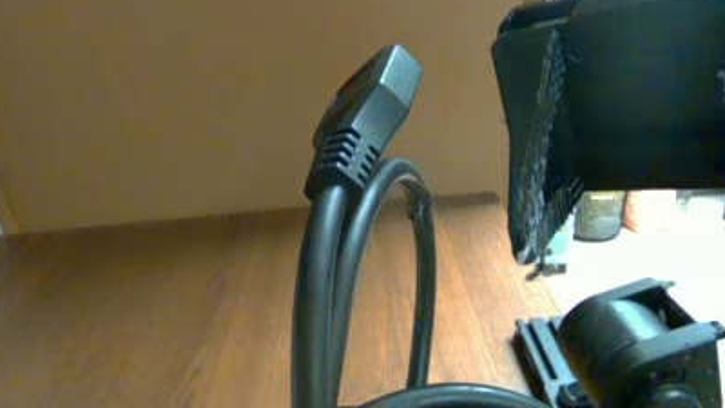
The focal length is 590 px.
Input: Estimate how far from the lens the spot at pixel (684, 48) is.
A) 657 millimeters B) 351 millimeters C) 1232 millimeters D) 187 millimeters
Output: D)
Input: The spot at pixel (8, 276) or the spot at pixel (332, 167): which one is nearer the camera?
A) the spot at pixel (332, 167) B) the spot at pixel (8, 276)
Output: A)
Input: What depth does the camera see the spot at pixel (232, 334) at?
A) 326 millimeters B) 639 millimeters
Output: B)
Input: How far from the camera would you say the spot at pixel (651, 336) is?
A) 178 millimeters B) 339 millimeters
Output: B)
Input: Tell me how far into the scene the spot at pixel (20, 176) sits, measured from the camera.
A) 1607 millimeters B) 2853 millimeters C) 509 millimeters D) 905 millimeters
Output: D)
Input: What's the distance from my viewpoint to the spot at pixel (158, 182)?
A) 908 millimeters B) 7250 millimeters C) 1815 millimeters D) 3627 millimeters
Output: A)
Input: What is the direct line distance between the spot at pixel (158, 182) and the spot at pixel (232, 334)?
A) 624 millimeters B) 368 millimeters C) 217 millimeters
Output: B)
Input: Could you tell me how far apart the spot at pixel (684, 48) and the spot at pixel (651, 336) really are?
A) 748 millimeters B) 108 millimeters C) 206 millimeters D) 393 millimeters
Output: C)
